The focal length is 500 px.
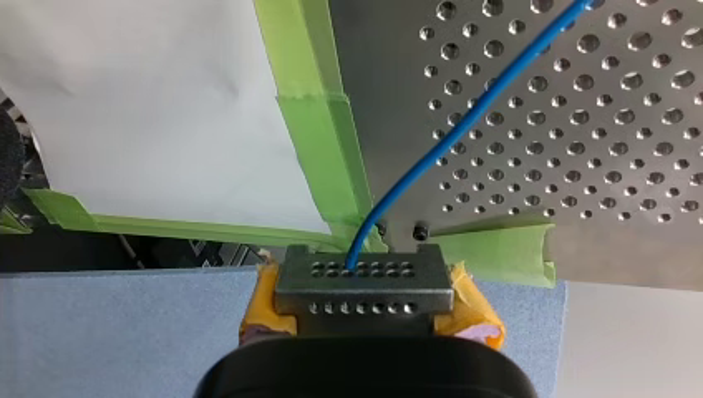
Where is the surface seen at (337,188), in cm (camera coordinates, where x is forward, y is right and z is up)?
(33.8, -1.1, 1.7)

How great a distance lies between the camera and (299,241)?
403 millimetres

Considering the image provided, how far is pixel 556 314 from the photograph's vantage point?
396 millimetres

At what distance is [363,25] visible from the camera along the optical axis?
0.243 m

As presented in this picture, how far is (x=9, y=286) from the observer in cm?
45.5

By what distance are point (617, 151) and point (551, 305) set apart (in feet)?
0.550

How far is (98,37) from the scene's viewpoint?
30.0 centimetres

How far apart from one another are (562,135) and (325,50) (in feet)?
0.429

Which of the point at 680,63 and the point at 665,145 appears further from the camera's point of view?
the point at 665,145

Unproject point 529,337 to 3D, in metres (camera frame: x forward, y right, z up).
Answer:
(0.418, 0.147, -0.104)

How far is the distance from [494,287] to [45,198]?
40.7cm

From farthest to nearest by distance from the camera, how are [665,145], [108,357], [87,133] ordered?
[108,357] → [87,133] → [665,145]

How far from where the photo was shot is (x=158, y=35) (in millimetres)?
284

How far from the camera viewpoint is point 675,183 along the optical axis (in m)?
0.264

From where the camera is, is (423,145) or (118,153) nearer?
(423,145)

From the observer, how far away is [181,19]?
0.888 ft

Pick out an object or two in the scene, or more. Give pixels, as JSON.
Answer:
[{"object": "cable", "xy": [465, 125]}]

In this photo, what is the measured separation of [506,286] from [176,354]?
1.021 feet
